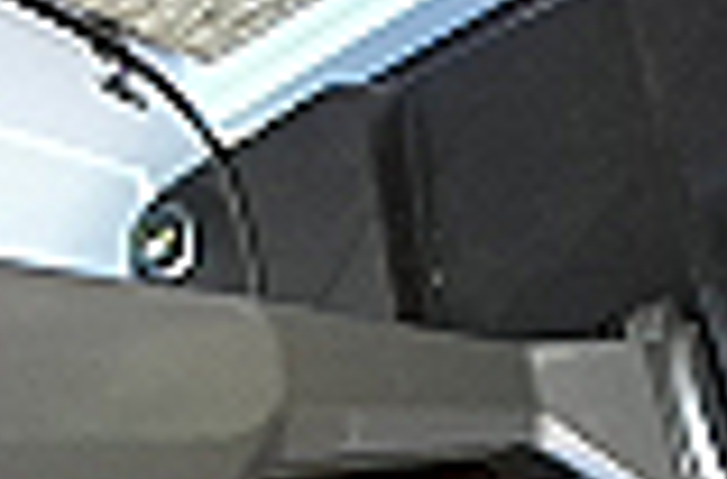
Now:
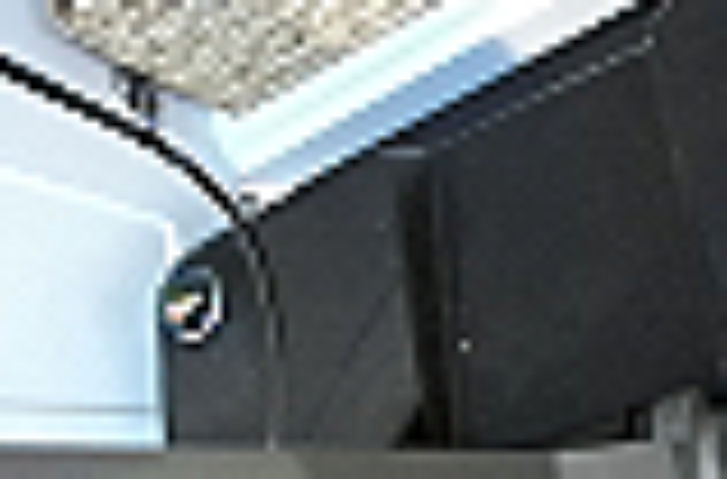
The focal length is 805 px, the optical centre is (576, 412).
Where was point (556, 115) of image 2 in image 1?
[529, 45]
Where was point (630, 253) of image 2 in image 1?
[604, 176]
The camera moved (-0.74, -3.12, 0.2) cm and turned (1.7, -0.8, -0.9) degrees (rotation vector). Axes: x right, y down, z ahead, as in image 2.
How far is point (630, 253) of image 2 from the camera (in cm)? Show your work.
In image 1: (604, 176)
Lens distortion: small
With the camera's turn undone = (604, 176) rotated by (-1.7, 0.8, 0.9) degrees = (618, 202)
Disparity in y = 202 - 253 = -51 px
Pixels from centre = 202 - 412 = -210 px
Depth = (focal length * move down - pixels from centre * move ahead) / disparity = (805 * (-3.12) - (-210) * 0.2) / (-51) = (-2511.6 - (-42)) / (-51) = -2469.6 / (-51) = 48.4 cm
